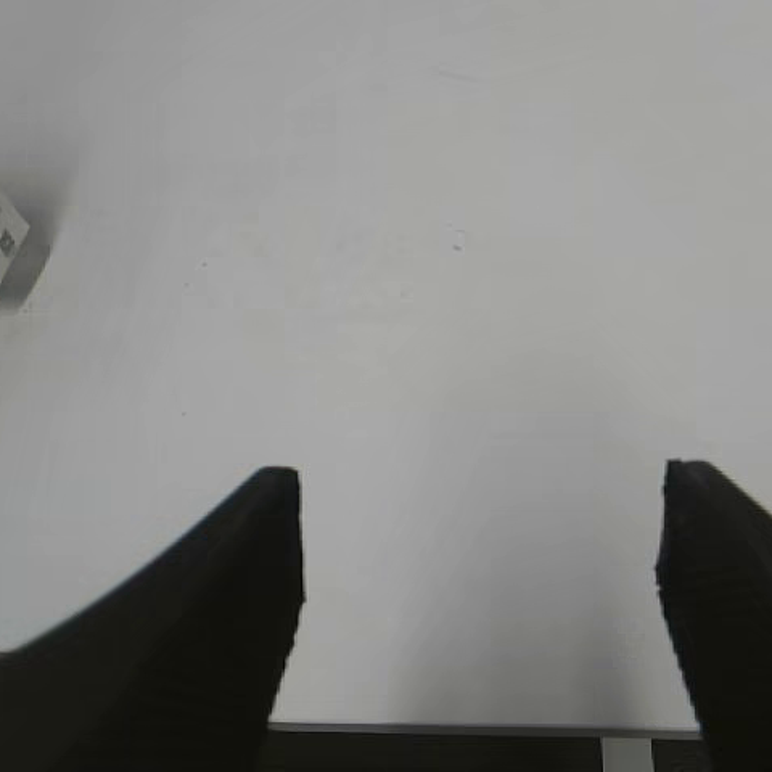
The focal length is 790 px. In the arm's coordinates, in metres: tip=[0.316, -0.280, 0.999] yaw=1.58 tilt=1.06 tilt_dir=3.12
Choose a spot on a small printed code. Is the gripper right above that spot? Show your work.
Small printed code: pixel (4, 242)
Spot straight below the gripper: below the image
Offset right in the image ~ -0.242 m
Offset up in the image ~ 0.253 m
Image right, in the arm's axes = (cos(yaw), sin(yaw)) = (cos(1.58), sin(1.58)) = (-0.009, 1.000)
Image up, in the arm's axes = (-sin(yaw), cos(yaw)) = (-1.000, -0.009)
Move = offset right * image right + offset up * image up = -0.242 * (-0.009, 1.000) + 0.253 * (-1.000, -0.009) = (-0.251, -0.244) m
New position = tip + move = (0.316, -0.280) + (-0.251, -0.244) = (0.065, -0.524) m
Length of the move = sqrt((-0.251)**2 + (-0.244)**2) = 0.350 m
Lined up (within 0.02 m)? 0.350 >= 0.02, so no
